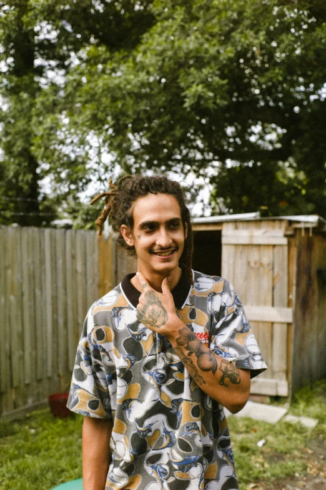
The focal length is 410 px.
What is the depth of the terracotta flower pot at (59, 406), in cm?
460.2
